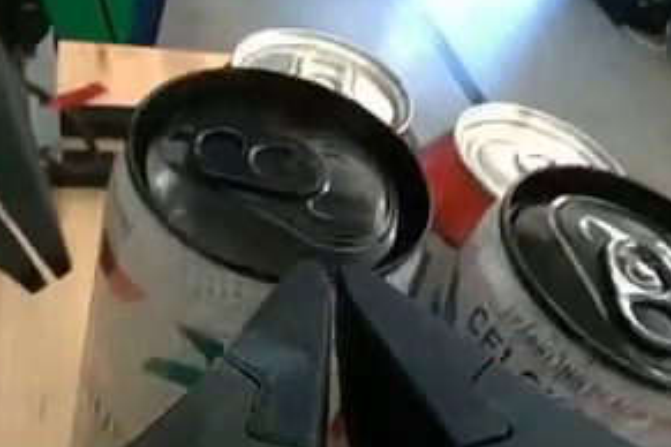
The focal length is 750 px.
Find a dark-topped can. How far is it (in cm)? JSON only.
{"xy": [619, 307], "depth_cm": 12.4}
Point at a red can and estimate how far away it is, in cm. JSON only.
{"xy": [506, 139], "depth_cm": 22.0}
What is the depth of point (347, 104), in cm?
15.3
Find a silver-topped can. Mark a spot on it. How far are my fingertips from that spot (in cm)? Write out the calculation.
Where the fingertips would meet: at (349, 303), depth ≈ 10.9 cm
Silver-topped can: at (307, 54), depth ≈ 22.4 cm
Forward = object depth − fingertip depth = 22.4 − 10.9 = 11.5 cm
Right of the fingertips ≈ -0.1 cm
Down from the fingertips ≈ -5.5 cm
Distance = √(forward² + right² + down²) = √(11.5² + (-0.1)² + (-5.5)²) = 12.7 cm
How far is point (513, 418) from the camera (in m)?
0.064
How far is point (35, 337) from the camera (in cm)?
43.6
